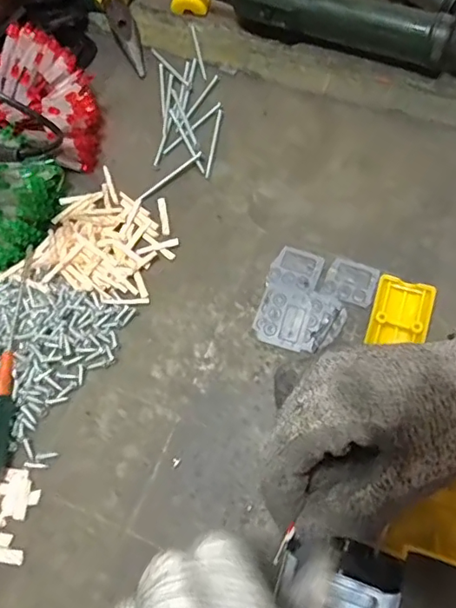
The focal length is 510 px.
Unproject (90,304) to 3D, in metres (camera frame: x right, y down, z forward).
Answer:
(-0.091, -0.001, 0.359)

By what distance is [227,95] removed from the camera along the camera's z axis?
406 mm

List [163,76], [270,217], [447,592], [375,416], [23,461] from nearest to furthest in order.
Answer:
[375,416], [447,592], [23,461], [270,217], [163,76]

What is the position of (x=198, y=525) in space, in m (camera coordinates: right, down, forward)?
(-0.015, 0.125, 0.314)

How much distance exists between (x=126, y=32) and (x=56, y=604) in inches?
16.36

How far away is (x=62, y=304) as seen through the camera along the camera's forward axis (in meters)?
0.359

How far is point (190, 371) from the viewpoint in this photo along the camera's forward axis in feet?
1.115

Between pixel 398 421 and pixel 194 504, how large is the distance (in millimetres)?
147

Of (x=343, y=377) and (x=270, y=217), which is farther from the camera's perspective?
(x=270, y=217)

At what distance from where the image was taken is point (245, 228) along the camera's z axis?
14.48 inches

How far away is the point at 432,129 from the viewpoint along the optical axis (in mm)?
372

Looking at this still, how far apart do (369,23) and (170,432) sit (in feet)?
1.123

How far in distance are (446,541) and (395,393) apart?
11.8 centimetres

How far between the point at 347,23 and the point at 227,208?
0.188 metres

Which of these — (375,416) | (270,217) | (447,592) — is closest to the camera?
(375,416)

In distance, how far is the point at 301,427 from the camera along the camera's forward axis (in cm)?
22.2

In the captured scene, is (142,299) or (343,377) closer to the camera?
(343,377)

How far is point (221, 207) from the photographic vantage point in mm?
376

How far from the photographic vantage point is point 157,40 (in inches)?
17.39

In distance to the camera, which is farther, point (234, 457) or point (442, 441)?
point (234, 457)

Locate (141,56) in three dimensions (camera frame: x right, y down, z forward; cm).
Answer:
(-7.4, -21.2, 42.7)

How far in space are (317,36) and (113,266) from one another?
0.255 metres

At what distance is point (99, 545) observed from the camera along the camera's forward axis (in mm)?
316
